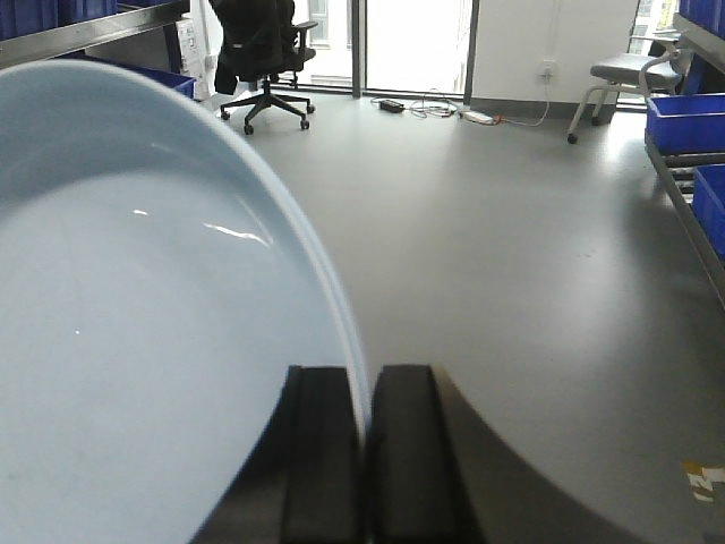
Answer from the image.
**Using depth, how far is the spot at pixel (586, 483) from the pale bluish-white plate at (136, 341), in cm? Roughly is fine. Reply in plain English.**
Roughly 136 centimetres.

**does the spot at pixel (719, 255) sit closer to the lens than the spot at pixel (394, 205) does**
yes

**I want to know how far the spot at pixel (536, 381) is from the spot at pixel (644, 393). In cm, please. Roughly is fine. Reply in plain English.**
28 centimetres

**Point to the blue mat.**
This image doesn't seem to have a blue mat in it.

